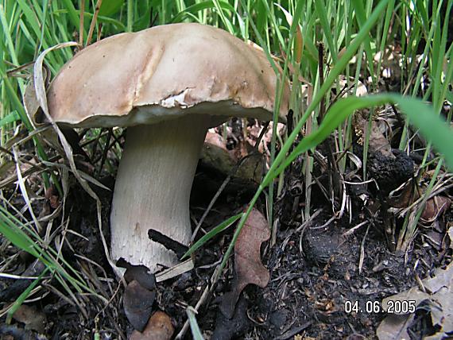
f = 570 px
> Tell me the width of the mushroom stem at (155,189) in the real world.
about 0.040 m
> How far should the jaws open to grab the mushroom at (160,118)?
about 0.115 m
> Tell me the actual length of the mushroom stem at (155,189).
about 0.081 m
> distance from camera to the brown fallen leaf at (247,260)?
about 0.277 m
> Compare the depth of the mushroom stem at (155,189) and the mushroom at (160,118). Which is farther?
the mushroom stem
